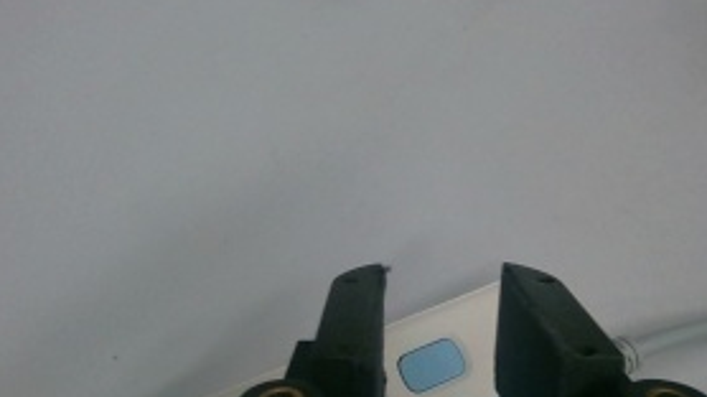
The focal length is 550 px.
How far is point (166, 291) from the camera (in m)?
0.184
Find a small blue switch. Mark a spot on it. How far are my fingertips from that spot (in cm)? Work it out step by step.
Where the fingertips would meet: pixel (438, 311), depth ≈ 11.4 cm
Small blue switch: pixel (428, 362), depth ≈ 15.7 cm
Forward = object depth - fingertip depth = 15.7 - 11.4 = 4.3 cm
Right of the fingertips ≈ 0.1 cm
Down from the fingertips ≈ 1.7 cm
Total distance = sqrt(forward^2 + right^2 + down^2) = sqrt(4.3^2 + 0.1^2 + 1.7^2) = 4.6 cm
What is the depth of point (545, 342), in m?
0.082
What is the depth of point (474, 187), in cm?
21.8
